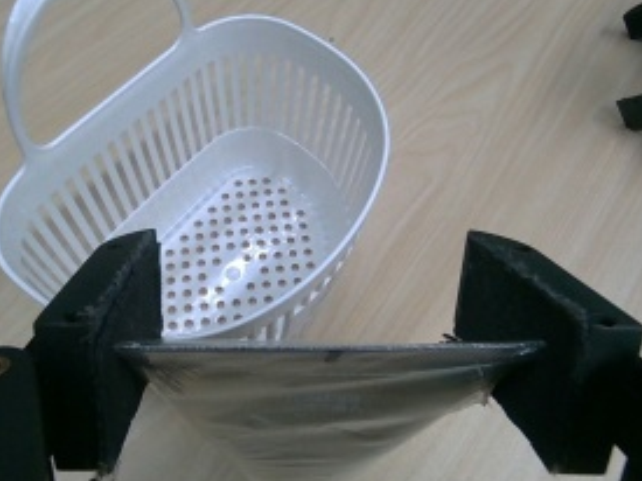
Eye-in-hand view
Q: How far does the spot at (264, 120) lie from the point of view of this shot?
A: Roughly 28.2 cm
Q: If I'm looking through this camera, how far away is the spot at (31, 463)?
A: Roughly 4.9 cm
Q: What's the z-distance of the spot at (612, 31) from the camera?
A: Roughly 41.2 cm
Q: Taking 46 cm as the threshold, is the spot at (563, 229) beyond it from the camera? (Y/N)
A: N
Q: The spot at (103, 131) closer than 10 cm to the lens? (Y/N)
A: N
